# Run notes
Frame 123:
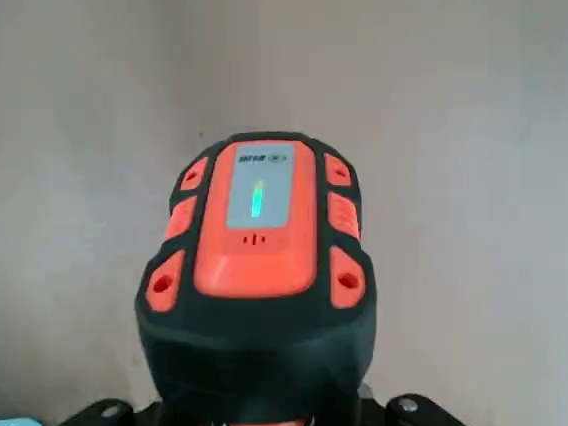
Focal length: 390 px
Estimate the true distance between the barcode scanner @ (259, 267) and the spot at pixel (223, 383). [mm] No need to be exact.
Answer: 30 mm
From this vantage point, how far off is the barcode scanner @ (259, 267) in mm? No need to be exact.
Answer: 105 mm
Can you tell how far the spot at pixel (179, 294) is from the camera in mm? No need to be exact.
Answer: 101 mm
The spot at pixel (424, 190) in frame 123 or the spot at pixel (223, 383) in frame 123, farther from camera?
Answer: the spot at pixel (424, 190) in frame 123
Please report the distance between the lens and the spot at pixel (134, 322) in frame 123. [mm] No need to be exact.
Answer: 498 mm
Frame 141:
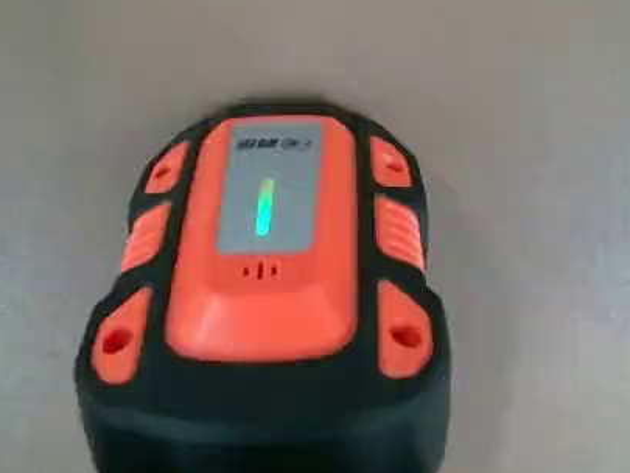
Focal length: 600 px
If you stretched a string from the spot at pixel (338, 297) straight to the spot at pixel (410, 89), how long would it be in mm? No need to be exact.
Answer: 74 mm
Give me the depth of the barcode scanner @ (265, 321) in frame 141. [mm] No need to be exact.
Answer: 105 mm
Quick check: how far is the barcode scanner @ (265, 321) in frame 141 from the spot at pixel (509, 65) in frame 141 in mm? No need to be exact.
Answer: 98 mm
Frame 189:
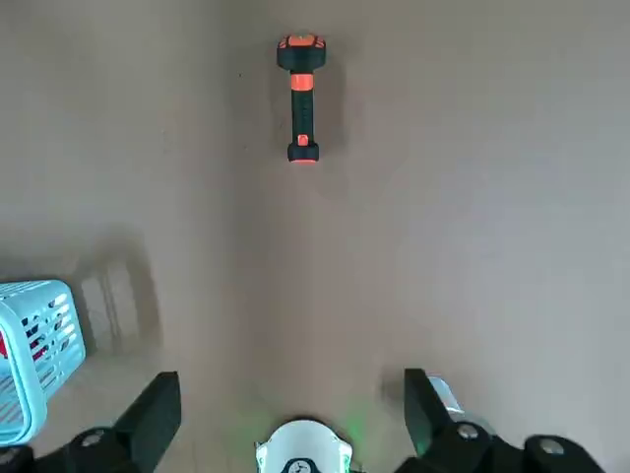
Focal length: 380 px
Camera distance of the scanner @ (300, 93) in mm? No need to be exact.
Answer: 538 mm
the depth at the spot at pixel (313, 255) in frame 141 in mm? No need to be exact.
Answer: 116 mm
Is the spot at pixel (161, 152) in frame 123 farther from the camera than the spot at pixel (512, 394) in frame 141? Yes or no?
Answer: yes
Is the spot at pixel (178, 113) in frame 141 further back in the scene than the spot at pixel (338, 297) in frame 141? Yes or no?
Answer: yes
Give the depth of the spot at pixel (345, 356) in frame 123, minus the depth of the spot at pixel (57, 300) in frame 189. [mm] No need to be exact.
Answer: -547 mm
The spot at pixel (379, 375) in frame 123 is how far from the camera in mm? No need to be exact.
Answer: 498 mm
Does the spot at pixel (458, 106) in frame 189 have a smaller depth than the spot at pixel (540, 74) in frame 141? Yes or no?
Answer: no
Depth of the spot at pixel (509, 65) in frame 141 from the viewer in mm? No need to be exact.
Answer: 156 mm
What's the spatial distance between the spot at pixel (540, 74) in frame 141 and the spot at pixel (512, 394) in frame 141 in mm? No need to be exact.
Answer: 95 mm
